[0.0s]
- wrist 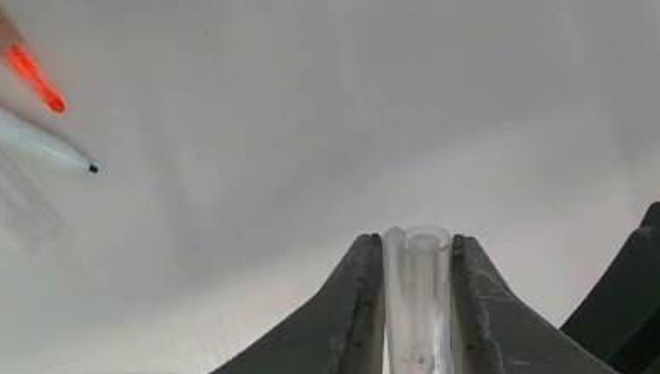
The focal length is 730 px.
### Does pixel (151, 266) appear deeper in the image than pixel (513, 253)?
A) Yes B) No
B

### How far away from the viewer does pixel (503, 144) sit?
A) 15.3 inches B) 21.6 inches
A

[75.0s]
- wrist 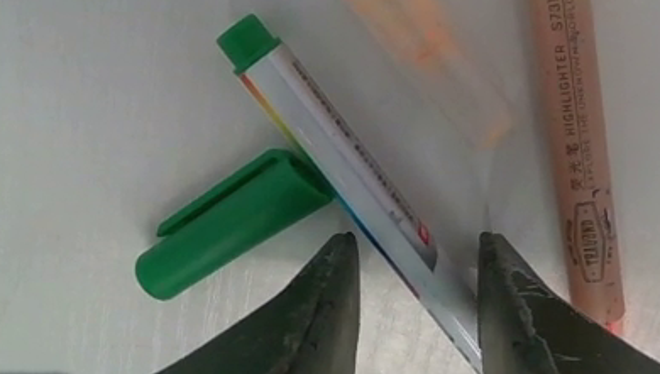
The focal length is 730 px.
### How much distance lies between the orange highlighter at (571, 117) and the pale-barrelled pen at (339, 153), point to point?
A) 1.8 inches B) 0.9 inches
A

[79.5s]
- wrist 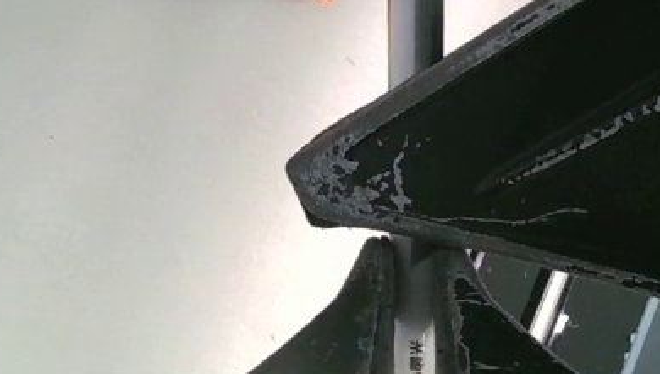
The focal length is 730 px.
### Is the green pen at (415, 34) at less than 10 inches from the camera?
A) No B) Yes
B

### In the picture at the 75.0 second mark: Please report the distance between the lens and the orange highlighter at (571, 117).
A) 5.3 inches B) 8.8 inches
A

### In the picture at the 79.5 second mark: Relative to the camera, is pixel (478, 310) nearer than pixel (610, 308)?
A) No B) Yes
B

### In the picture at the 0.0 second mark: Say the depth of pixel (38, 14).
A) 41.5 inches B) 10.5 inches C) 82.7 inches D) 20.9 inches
B

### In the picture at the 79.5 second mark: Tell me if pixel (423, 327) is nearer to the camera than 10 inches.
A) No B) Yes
B

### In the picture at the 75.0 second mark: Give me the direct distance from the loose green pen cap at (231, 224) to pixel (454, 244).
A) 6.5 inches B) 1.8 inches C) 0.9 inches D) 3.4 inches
B

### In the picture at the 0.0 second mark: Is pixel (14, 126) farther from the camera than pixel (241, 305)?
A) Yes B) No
B

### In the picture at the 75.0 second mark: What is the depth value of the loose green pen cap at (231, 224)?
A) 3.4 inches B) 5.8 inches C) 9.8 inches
B

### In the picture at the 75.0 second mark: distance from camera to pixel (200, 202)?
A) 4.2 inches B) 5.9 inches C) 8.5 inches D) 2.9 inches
B

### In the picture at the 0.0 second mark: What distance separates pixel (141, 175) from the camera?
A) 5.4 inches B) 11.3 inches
B

